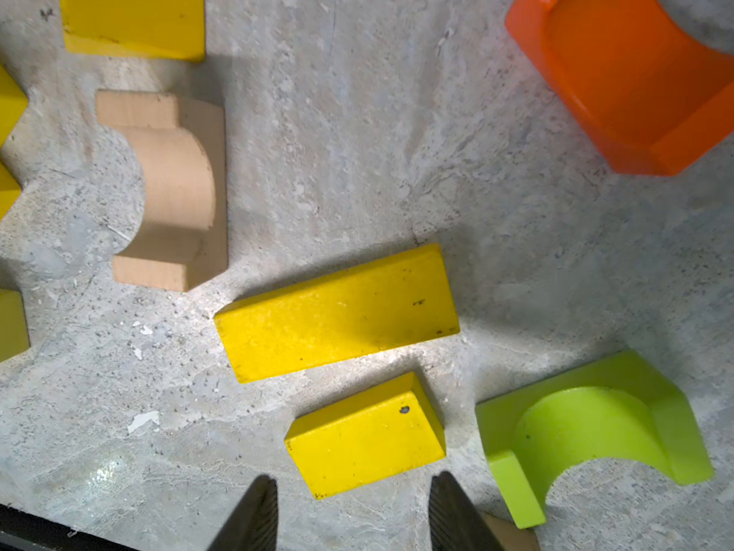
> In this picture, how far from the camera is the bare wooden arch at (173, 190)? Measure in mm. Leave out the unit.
132
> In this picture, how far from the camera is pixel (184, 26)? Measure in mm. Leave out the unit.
122
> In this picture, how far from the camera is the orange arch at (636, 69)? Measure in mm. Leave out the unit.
109
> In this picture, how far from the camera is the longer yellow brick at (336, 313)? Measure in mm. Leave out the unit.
136
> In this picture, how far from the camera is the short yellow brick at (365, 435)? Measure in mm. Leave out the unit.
150
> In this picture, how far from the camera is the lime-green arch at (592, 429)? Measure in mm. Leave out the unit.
141
